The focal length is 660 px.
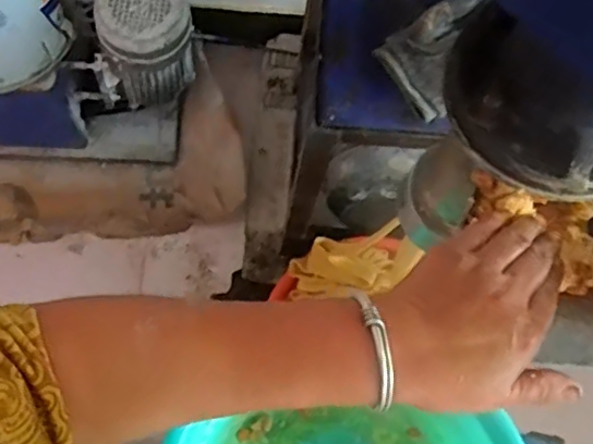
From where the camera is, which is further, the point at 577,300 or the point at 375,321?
the point at 577,300

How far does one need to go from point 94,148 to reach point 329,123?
0.790m

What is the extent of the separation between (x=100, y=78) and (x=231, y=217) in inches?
14.94

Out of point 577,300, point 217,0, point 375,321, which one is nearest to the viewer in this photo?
point 375,321

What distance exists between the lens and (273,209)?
1.431 m

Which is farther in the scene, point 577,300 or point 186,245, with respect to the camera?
point 186,245

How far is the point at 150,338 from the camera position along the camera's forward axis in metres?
0.351

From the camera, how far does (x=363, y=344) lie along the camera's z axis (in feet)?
1.188

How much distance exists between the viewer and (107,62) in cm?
119.3

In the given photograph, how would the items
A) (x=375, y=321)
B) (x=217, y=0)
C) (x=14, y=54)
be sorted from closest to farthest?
1. (x=375, y=321)
2. (x=14, y=54)
3. (x=217, y=0)

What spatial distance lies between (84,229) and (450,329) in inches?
47.02

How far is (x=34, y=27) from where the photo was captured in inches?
41.30

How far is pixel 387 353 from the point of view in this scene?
0.360m

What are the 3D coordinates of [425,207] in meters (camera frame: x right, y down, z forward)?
(0.115, -0.013, 0.604)

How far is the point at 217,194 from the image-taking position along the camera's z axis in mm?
1376

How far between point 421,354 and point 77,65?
1.032 m

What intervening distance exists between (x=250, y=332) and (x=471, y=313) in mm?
125

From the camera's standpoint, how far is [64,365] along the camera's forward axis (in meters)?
0.341

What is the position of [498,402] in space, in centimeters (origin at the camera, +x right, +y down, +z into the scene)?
(11.4, 10.3, 38.3)

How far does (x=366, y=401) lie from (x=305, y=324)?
0.054m

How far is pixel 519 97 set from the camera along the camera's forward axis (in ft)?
1.329

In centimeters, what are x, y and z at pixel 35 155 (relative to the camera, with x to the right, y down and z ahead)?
(-58.2, -14.8, 143.0)

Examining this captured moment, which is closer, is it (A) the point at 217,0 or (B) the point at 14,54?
(B) the point at 14,54
